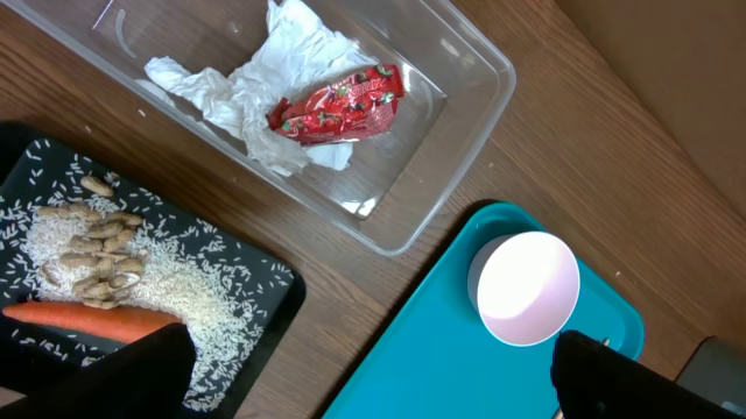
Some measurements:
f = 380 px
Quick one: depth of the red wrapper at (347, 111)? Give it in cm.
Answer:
31.0 cm.
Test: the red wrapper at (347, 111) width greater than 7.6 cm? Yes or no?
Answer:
No.
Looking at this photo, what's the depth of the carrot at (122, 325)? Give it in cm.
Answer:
32.1 cm.
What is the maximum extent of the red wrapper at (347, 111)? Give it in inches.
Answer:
4.4 in.
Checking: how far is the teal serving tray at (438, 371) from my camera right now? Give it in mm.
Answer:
425 mm.
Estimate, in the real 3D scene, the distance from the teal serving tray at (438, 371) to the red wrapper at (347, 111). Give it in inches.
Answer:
11.9 in.
